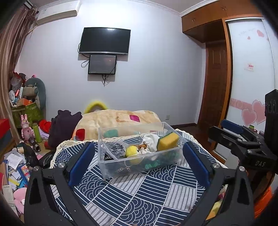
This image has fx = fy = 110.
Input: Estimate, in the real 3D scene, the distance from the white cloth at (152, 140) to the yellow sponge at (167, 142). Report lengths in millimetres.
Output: around 52 millimeters
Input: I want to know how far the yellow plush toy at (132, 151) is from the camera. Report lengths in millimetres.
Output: around 253 millimeters
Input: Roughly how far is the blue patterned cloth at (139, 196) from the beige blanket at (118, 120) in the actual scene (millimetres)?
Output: around 640 millimeters
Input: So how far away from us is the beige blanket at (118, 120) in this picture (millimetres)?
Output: around 796 millimeters
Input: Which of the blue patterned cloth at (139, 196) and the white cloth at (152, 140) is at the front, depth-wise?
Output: the blue patterned cloth
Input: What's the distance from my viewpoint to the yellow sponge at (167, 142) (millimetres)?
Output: around 259 millimeters
